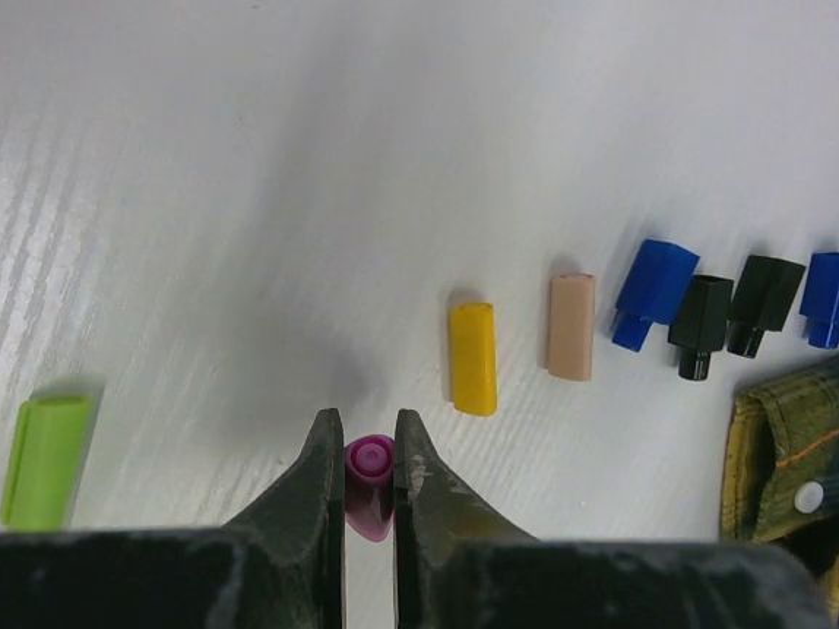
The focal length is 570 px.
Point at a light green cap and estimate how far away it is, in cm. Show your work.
Pixel: (46, 455)
Opposite edges: (10, 455), (77, 469)
Apparent size = sqrt((77 - 10)^2 + (469 - 455)^2) = 68 px
Physical size: about 1.5 cm
Distance = focal length * physical size / apparent size = 570 * 1.5 / 68 = 12.6 cm
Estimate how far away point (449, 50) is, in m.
0.138
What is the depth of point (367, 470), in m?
0.123
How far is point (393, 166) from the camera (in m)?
0.142
